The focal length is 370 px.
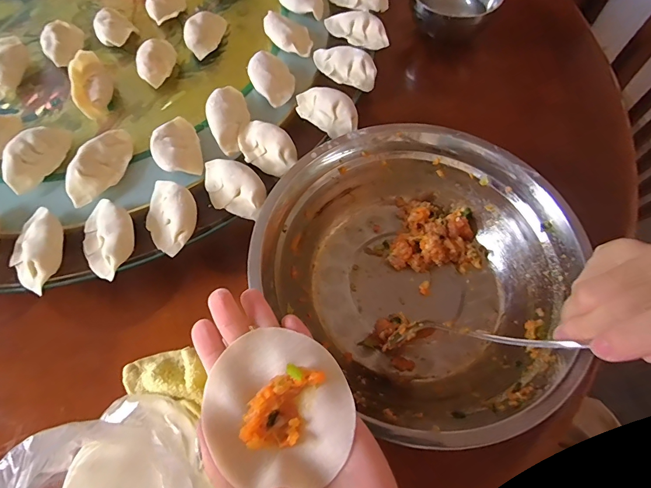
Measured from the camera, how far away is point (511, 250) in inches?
12.71

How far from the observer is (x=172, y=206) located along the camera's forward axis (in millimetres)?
295

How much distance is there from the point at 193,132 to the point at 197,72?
9.3cm

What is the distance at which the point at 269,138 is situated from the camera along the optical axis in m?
0.324

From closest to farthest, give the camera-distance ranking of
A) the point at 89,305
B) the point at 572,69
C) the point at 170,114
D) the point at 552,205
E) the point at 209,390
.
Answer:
the point at 209,390
the point at 552,205
the point at 89,305
the point at 170,114
the point at 572,69

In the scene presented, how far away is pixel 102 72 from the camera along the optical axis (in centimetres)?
36.8

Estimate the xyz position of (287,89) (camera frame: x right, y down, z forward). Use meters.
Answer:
(-0.038, -0.155, 0.370)

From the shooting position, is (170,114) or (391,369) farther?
(170,114)

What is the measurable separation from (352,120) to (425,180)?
89 mm

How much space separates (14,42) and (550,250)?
561 mm

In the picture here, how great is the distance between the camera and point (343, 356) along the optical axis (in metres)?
0.296

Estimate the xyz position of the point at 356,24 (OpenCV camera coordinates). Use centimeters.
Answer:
(3.4, -24.1, 40.5)

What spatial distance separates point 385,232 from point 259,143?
0.144 metres

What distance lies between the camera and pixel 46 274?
28.2cm

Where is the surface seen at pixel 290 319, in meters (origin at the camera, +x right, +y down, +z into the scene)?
(-0.020, 0.043, 0.211)

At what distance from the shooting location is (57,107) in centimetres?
37.5

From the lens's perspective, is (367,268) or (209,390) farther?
(367,268)

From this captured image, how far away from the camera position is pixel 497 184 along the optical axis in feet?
1.054

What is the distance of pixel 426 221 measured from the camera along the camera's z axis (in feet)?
1.135

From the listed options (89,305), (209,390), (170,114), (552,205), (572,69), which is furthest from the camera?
(572,69)

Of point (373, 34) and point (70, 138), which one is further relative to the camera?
point (373, 34)

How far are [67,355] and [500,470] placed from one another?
0.381m

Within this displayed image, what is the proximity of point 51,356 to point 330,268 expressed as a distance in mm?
243
